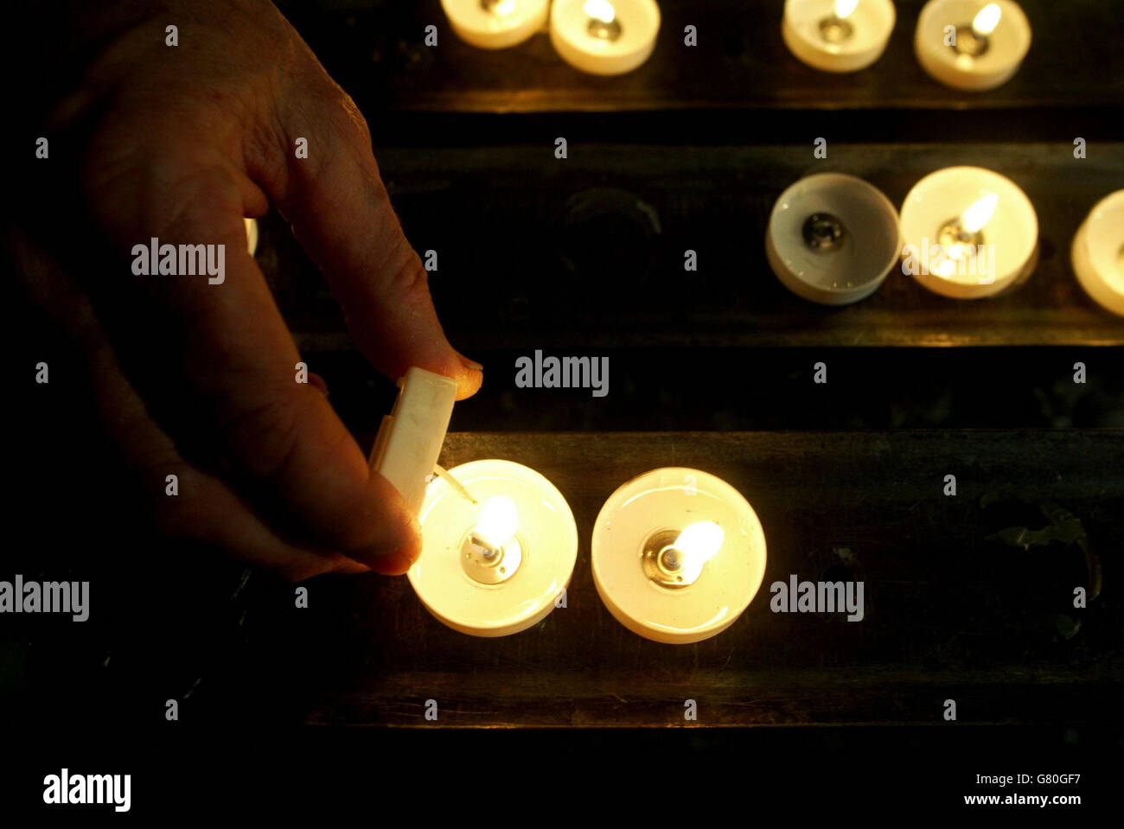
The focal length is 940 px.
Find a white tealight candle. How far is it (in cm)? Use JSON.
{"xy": [494, 547], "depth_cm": 20.2}
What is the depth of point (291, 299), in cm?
23.5
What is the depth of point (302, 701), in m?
0.197
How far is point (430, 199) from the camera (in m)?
0.242
